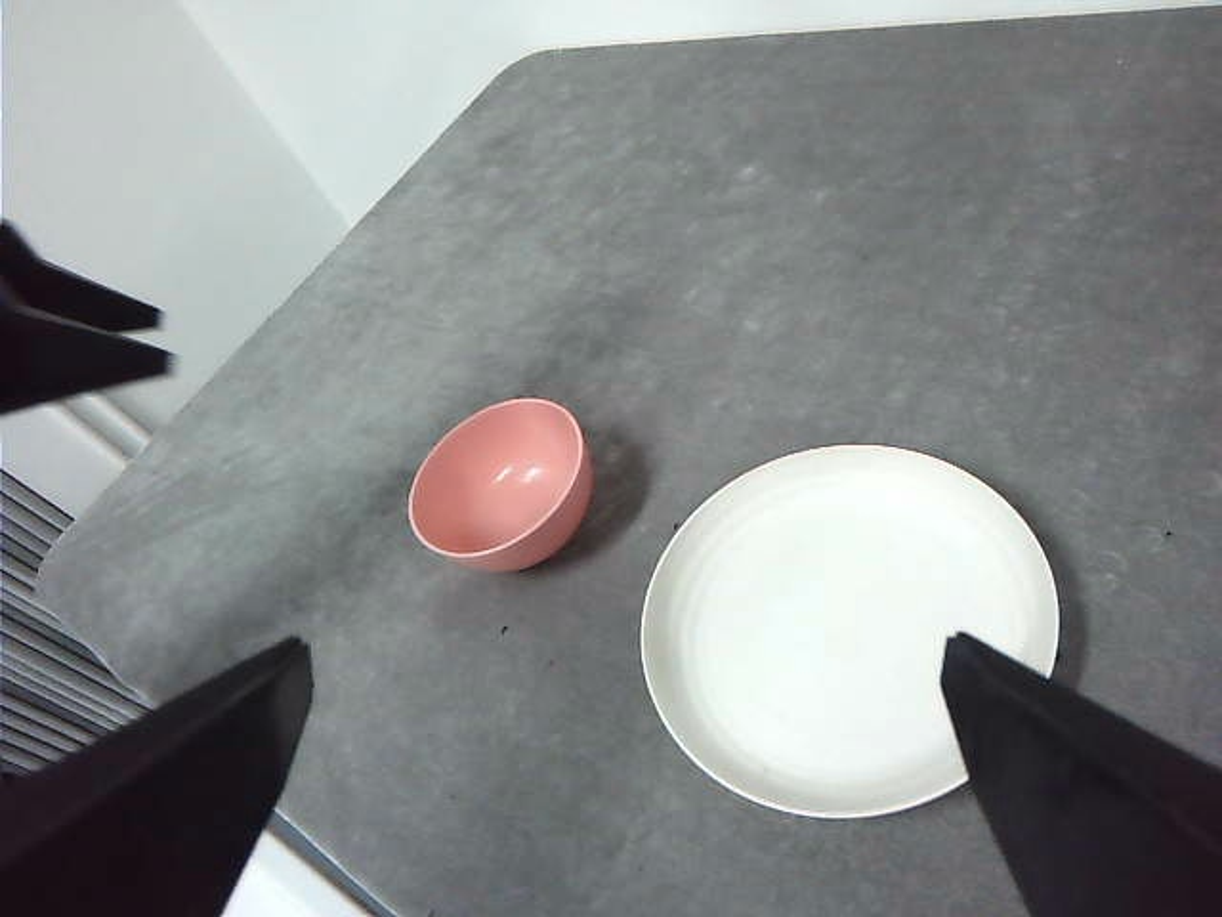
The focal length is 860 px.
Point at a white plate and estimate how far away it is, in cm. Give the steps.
Pixel: (808, 597)
Edge pixels: (722, 781), (965, 472)
Size in pixels = sqrt((965 - 722)^2 + (781 - 472)^2) = 393 px
Actual size: about 20.0 cm
Distance = focal length * actual size / size in pixels = 860 * 20.0 / 393 = 43.8 cm
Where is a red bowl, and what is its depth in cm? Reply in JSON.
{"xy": [499, 497], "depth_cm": 58.2}
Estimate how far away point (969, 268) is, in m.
0.560
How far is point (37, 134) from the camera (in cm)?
102.5
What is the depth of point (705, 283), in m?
0.654
